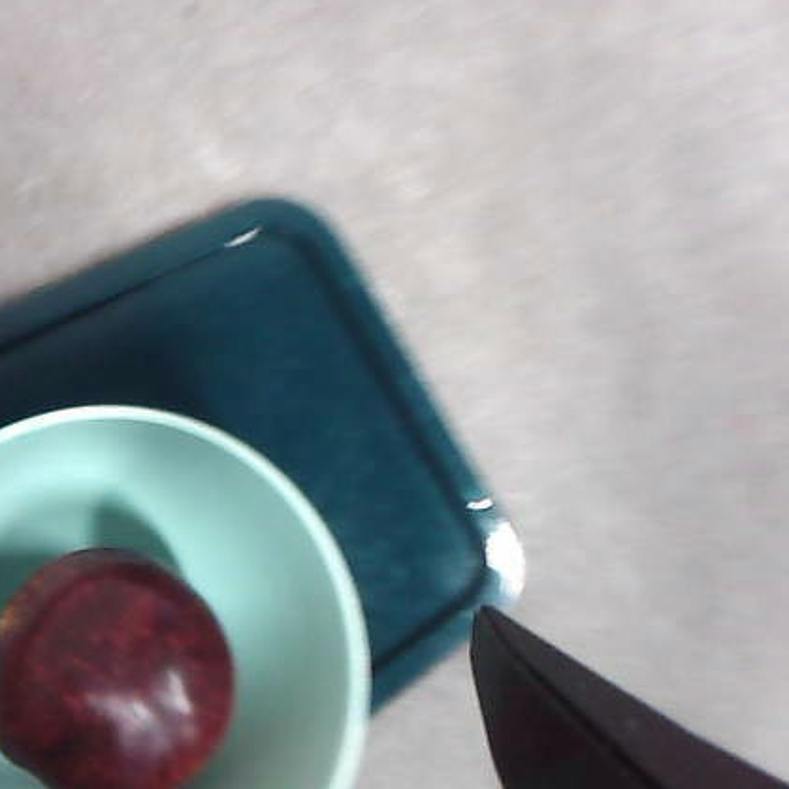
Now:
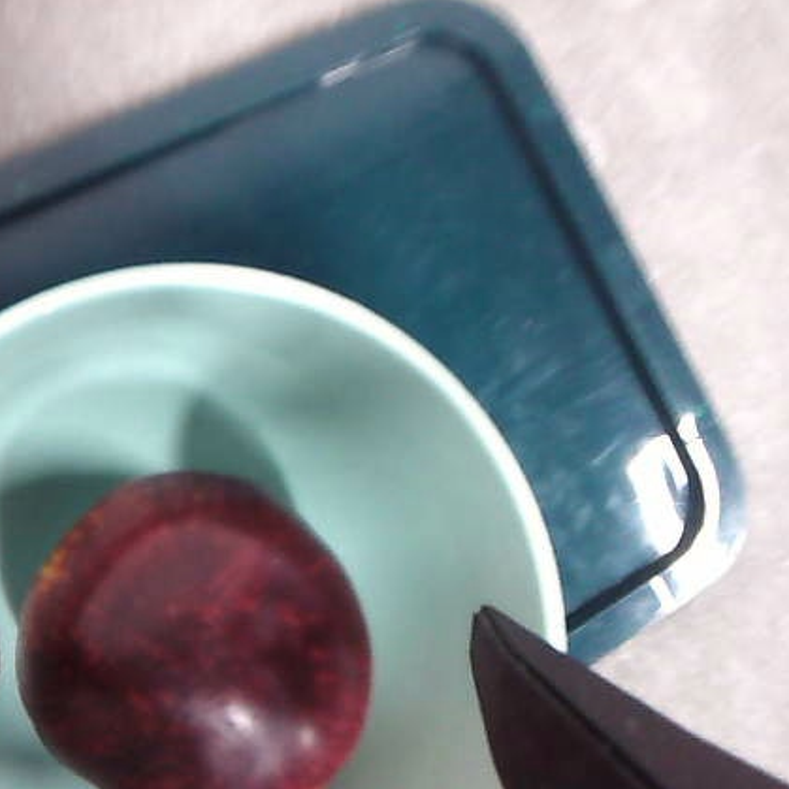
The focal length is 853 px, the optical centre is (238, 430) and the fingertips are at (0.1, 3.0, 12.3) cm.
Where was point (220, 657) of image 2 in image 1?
[127, 668]
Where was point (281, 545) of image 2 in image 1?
[168, 593]
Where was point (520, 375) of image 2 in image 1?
[347, 470]
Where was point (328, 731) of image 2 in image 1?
[205, 719]
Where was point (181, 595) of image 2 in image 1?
[99, 629]
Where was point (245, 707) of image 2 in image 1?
[146, 703]
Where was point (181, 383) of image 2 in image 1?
[94, 484]
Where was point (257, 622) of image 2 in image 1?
[152, 644]
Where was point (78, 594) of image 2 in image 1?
[27, 632]
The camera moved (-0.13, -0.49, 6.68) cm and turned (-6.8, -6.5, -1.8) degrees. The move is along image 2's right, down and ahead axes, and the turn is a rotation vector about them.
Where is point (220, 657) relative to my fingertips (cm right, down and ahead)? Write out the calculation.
Match in image 1: (127, 668)
Lens distortion: small
Without the rotation = (127, 668) rotated by (6.8, 6.5, 1.8) degrees = (220, 558)
Disparity in y = 558 − 657 = -99 px
Pixels from centre = 558 − 430 = 128 px
Depth = (focal length × move down − pixels from centre × move ahead) ÷ disparity = (853 × (-0.49) − 128 × 6.68) ÷ (-99) = (-417.97 − 855.04) ÷ (-99) = -1273.01 ÷ (-99) = 12.9 cm
Right of the camera = (x − centre x) × depth ÷ focal length = (220 − 238) × 12.9 ÷ 853 = -0.3 cm
Down from the camera = (y − centre y) × depth ÷ focal length = (657 − 430) × 12.9 ÷ 853 = 3.4 cm
From the fingertips = (right, down, depth) − fingertips = (-0.3, 3.4, 12.9) − (0.1, 3.0, 12.3) = (-0.4, 0.4, 0.6) cm
Between the fingers? yes
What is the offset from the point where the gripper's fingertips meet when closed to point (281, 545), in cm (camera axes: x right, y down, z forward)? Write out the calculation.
Match in image 1: (168, 593)
Lens distortion: small
Without the rotation = (168, 593) rotated by (6.8, 6.5, 1.8) degrees = (262, 489)
Disparity in y = 489 − 545 = -56 px
Pixels from centre = 489 − 430 = 59 px
Depth = (focal length × move down − pixels from centre × move ahead) ÷ disparity = (853 × (-0.49) − 59 × 6.68) ÷ (-56) = (-417.97 − 394.12) ÷ (-56) = -812.09 ÷ (-56) = 14.5 cm
Right of the camera = (x − centre x) × depth ÷ focal length = (281 − 238) × 14.5 ÷ 853 = 0.7 cm
Down from the camera = (y − centre y) × depth ÷ focal length = (545 − 430) × 14.5 ÷ 853 = 2.0 cm
From the fingertips = (right, down, depth) − fingertips = (0.7, 2.0, 14.5) − (0.1, 3.0, 12.3) = (0.6, -1.0, 2.2) cm
Between the fingers? no
